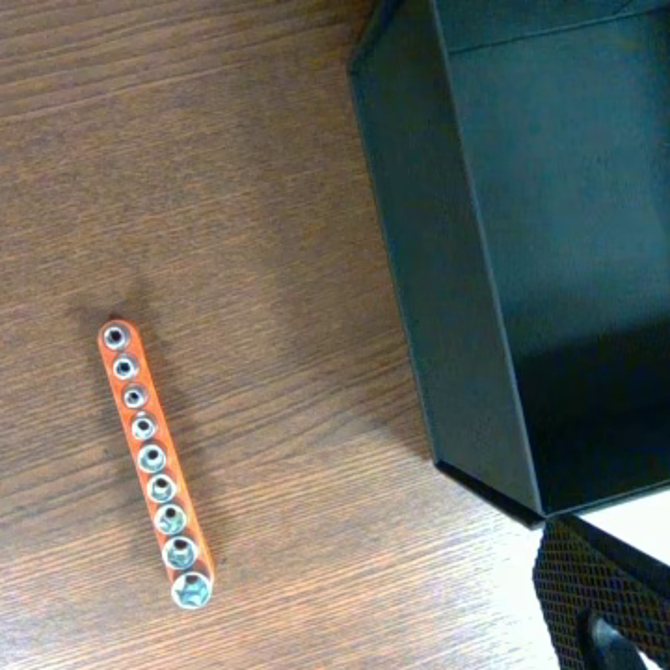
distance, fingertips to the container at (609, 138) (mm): 269
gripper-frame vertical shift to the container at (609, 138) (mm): up by 33
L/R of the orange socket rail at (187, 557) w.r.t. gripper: left
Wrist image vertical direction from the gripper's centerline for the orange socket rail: down
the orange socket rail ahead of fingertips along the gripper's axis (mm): 107
